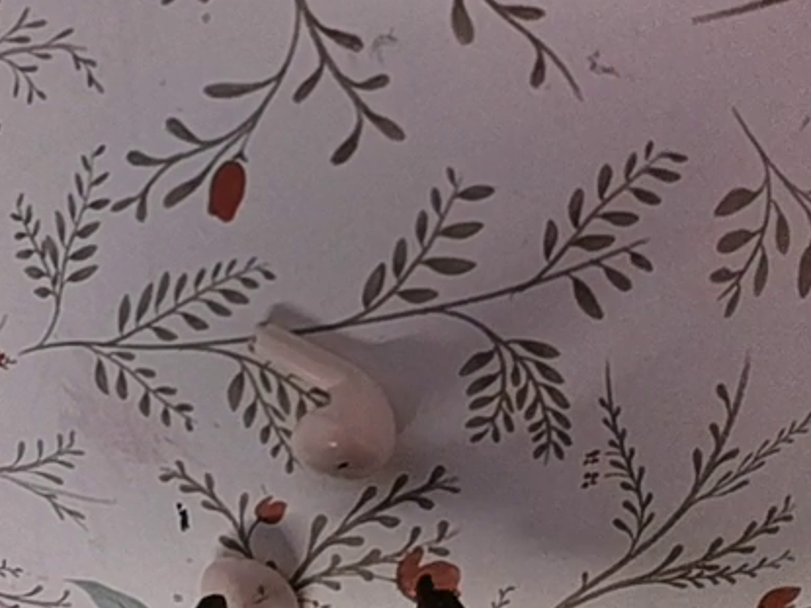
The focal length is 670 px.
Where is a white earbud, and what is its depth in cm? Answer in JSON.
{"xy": [346, 438], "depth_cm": 11.3}
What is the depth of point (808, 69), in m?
0.083
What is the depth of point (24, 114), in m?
0.135
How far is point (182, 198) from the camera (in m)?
0.122
